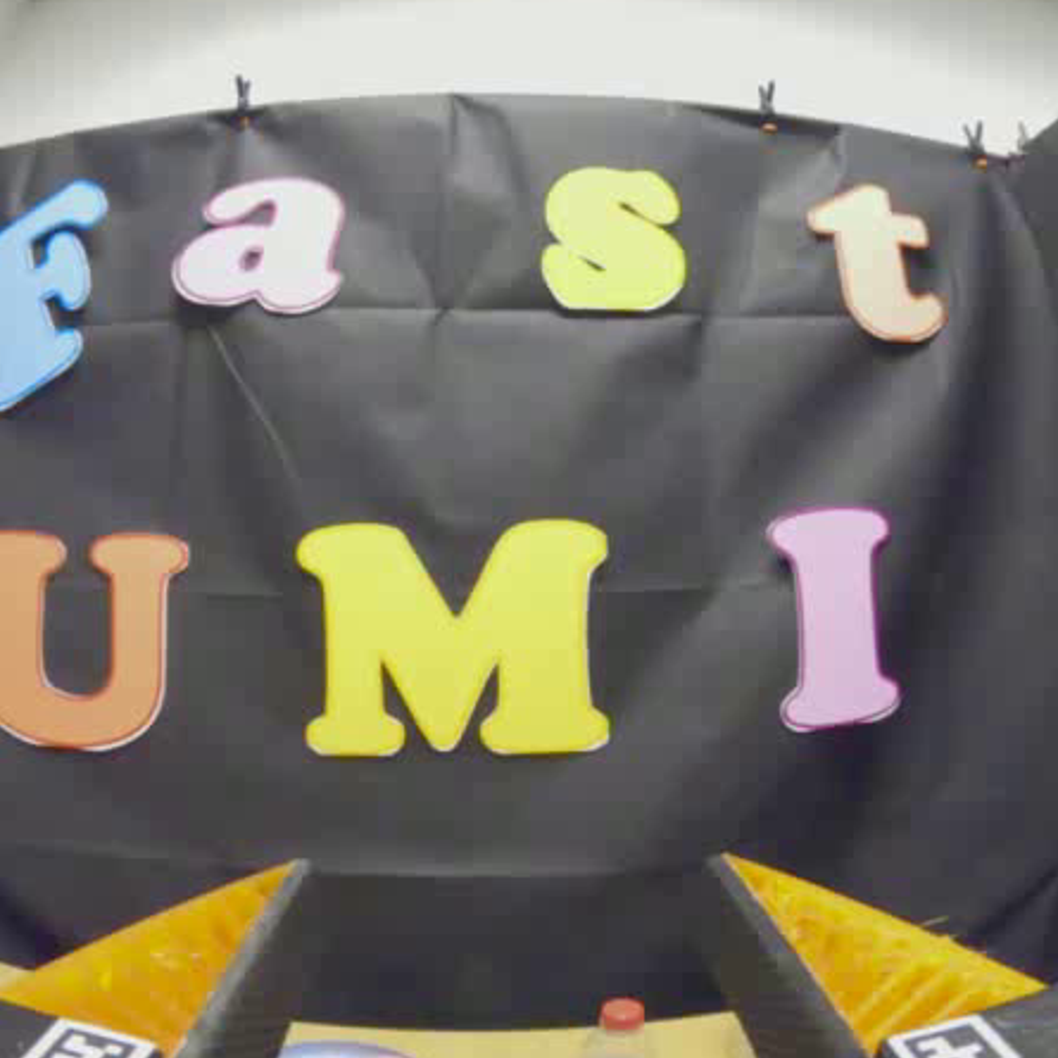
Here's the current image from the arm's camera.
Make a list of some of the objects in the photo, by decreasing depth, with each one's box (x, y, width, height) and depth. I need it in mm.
- pink letter: [808, 183, 138, 159], 999 mm
- yellow letter: [540, 166, 147, 145], 952 mm
- pink letter: [174, 178, 171, 136], 908 mm
- pink letter: [768, 506, 133, 226], 881 mm
- yellow letter: [297, 518, 314, 238], 844 mm

